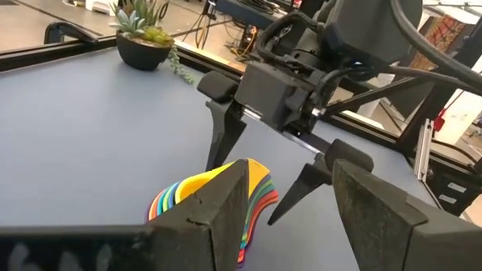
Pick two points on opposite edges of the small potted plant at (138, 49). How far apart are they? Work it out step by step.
Physical span ≈ 9.9 cm
Edge pixels: (122, 58), (169, 35)
Apparent span = √((169 − 122)² + (58 − 35)²) = 52 px
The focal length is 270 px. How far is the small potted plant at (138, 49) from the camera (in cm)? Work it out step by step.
Depth = focal length × physical span / apparent span = 270 × 9.9 / 52 = 51.4 cm
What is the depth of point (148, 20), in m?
0.510
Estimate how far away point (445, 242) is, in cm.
4.8
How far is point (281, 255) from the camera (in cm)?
27.7
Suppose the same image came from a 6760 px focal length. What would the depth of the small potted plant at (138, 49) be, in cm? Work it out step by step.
Depth = focal length × physical span / apparent span = 6760 × 9.9 / 52 = 1287.0 cm
